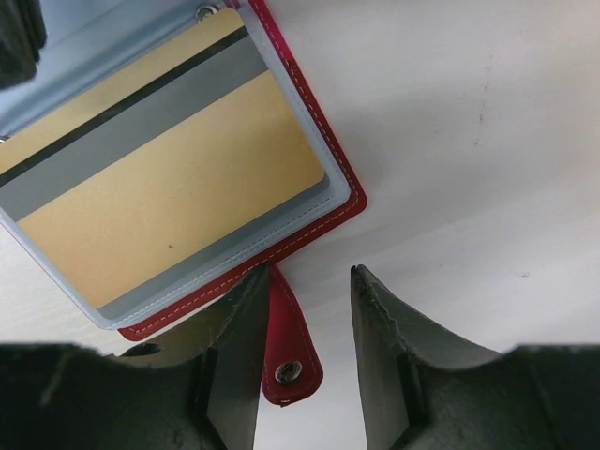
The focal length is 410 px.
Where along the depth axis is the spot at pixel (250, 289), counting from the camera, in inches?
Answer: 4.5 inches
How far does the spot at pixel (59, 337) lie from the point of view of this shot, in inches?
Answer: 6.0 inches
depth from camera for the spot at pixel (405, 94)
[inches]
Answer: 5.4 inches
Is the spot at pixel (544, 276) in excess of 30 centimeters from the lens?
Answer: Nope
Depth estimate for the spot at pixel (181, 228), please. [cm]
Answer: 12.6 centimeters
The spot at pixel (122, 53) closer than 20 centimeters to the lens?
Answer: Yep
